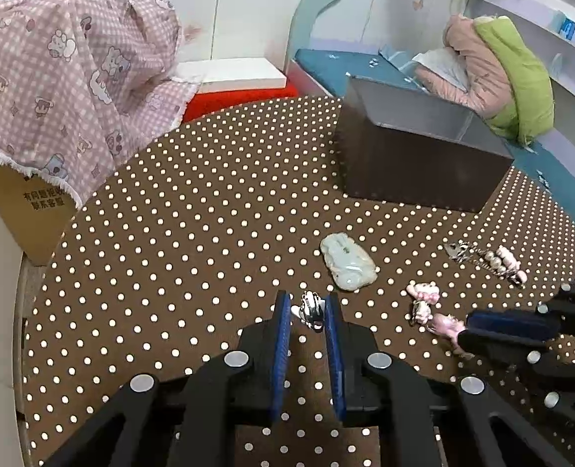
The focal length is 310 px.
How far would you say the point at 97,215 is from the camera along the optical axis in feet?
0.628

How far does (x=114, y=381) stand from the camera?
125mm

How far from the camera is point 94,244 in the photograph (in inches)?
6.90

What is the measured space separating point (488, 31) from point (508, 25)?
0.451 feet

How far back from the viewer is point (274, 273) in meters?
0.183

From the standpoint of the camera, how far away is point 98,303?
151mm

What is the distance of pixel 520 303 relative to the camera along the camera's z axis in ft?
0.618

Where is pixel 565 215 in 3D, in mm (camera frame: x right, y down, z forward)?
(375, -22, 287)

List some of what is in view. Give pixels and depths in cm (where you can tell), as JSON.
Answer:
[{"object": "pale green jade pendant", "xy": [349, 267], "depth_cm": 18.4}, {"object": "pearl-bead chain", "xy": [491, 260]}, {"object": "pink checked cloth", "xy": [58, 68]}, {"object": "open dark box", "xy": [421, 158], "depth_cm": 20.7}, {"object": "brown polka-dot tablecloth", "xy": [207, 213], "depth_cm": 20.9}, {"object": "small silver-and-white trinket", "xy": [313, 310], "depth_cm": 12.9}]

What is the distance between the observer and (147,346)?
0.142 meters

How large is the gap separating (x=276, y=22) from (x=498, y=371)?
1.534 metres

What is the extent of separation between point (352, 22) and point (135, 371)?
1.704 meters

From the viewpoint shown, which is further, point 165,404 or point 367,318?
point 367,318

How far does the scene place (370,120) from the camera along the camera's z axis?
0.191 metres

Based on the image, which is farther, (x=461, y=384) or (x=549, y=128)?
(x=549, y=128)

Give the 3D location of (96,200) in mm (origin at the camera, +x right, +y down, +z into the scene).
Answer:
(-146, -24, 200)

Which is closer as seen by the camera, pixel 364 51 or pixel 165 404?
pixel 165 404

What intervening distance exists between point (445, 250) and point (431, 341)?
8.2cm
